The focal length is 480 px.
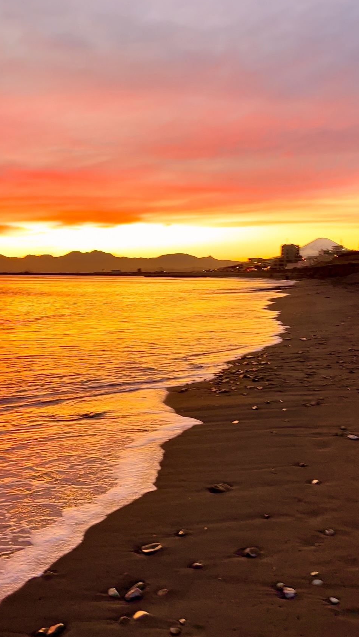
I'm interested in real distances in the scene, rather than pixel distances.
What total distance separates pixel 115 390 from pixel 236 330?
1055cm

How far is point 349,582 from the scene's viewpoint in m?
3.42

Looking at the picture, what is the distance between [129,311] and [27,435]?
24.8 m

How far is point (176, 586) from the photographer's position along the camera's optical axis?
11.4 feet

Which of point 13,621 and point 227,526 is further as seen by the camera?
point 227,526

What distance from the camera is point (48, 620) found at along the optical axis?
10.4 feet

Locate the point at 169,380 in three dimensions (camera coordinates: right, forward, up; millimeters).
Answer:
(-212, 10655, -1373)

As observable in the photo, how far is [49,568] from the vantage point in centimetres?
380

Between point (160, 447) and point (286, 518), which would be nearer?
point (286, 518)

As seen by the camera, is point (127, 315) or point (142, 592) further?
point (127, 315)

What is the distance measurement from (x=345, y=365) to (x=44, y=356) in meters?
8.26

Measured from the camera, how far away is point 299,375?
34.3 feet

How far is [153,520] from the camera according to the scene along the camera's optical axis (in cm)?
449

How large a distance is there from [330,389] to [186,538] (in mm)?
5687

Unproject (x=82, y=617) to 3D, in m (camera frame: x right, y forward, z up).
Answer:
(-0.64, 3.19, -1.98)

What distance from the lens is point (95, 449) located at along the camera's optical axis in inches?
252

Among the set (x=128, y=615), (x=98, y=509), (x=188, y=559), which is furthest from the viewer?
(x=98, y=509)

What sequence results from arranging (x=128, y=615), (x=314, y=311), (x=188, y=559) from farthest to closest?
(x=314, y=311) > (x=188, y=559) > (x=128, y=615)

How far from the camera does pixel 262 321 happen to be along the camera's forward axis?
2295 centimetres

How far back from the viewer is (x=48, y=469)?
18.8ft

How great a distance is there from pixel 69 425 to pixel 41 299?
45.7m

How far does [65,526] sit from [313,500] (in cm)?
238

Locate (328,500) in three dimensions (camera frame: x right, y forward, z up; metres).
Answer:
(1.45, 4.67, -1.77)
